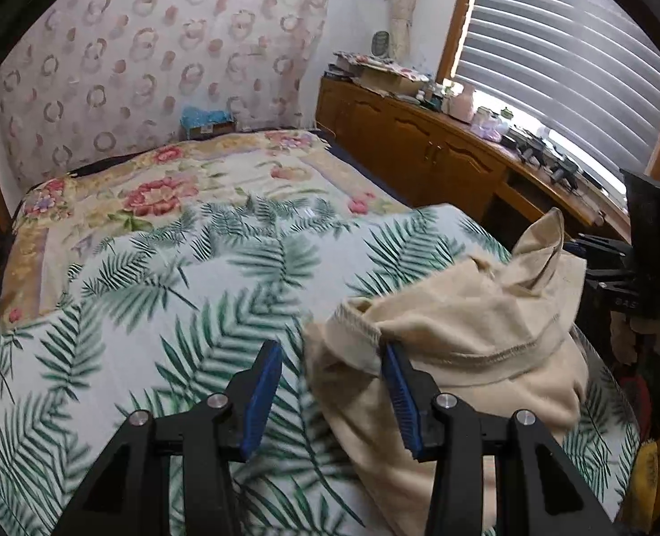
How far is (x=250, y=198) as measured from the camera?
0.753 meters

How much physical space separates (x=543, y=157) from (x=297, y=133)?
48.48 inches

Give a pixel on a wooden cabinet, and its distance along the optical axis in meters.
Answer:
(427, 145), 1.271 meters

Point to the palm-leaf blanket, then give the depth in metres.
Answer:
(193, 302), 0.191 metres

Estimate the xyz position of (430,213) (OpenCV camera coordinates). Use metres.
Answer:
(0.131, -0.072, 0.341)

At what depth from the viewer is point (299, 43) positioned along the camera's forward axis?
4.666ft

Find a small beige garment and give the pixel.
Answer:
(463, 338)

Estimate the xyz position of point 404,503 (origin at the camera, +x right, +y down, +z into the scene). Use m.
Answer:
(0.036, 0.115, 0.094)

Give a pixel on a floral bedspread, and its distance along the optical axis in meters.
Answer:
(157, 195), 0.739 meters

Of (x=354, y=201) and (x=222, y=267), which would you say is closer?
(x=222, y=267)

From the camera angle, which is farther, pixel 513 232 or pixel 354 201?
pixel 513 232

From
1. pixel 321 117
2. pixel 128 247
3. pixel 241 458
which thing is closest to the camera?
pixel 241 458

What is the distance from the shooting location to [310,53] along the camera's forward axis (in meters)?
1.522

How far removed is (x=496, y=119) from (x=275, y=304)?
1528 millimetres

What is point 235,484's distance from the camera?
112mm

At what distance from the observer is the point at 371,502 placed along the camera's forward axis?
11.5cm

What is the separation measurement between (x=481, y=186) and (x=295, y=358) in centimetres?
124.7

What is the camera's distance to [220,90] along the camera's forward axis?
1.417 meters

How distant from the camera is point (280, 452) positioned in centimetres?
13.1

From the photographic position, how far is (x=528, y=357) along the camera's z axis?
0.429 ft

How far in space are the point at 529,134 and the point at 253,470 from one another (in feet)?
5.482
